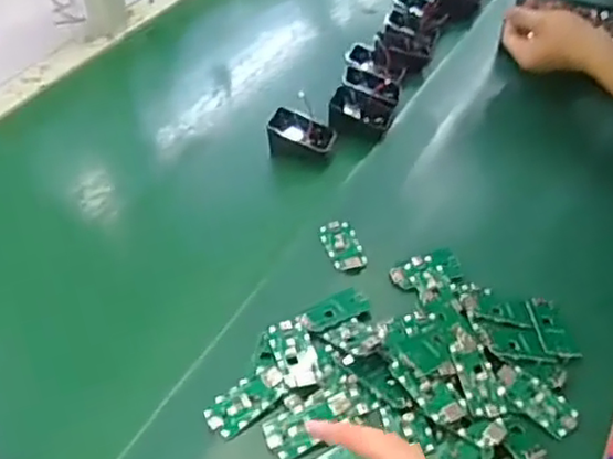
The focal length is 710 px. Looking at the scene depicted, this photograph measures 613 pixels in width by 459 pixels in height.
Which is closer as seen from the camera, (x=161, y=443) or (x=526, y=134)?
(x=161, y=443)

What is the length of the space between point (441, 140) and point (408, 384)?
0.38 m

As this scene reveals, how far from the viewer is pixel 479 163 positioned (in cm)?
80.7

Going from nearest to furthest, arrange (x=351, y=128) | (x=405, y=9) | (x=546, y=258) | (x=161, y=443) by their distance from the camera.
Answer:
(x=161, y=443)
(x=546, y=258)
(x=351, y=128)
(x=405, y=9)

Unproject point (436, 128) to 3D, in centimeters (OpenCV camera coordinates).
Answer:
(15.0, -11.6, 82.5)

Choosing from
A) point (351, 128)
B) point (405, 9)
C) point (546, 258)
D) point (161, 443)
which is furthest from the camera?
point (405, 9)

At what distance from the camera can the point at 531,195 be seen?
0.77 meters

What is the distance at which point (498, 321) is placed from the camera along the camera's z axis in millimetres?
578

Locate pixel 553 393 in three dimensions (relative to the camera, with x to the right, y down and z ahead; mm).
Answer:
(187, 124, 535)

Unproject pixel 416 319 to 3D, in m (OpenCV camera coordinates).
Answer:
(0.088, 0.072, 0.566)

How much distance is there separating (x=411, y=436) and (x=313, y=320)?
12.7 cm

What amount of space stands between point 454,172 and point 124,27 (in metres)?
0.49

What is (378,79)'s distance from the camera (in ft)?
2.71

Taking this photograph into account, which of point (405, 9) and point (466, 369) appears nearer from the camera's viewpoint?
point (466, 369)

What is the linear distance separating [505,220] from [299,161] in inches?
8.98

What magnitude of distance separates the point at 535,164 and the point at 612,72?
4.75 inches

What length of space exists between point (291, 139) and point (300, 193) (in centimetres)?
5.9

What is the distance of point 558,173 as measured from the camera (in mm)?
770

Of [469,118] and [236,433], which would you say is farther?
[469,118]

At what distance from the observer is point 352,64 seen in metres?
0.86

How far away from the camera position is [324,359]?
1.809ft

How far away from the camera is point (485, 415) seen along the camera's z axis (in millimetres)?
511

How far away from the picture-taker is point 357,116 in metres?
0.80
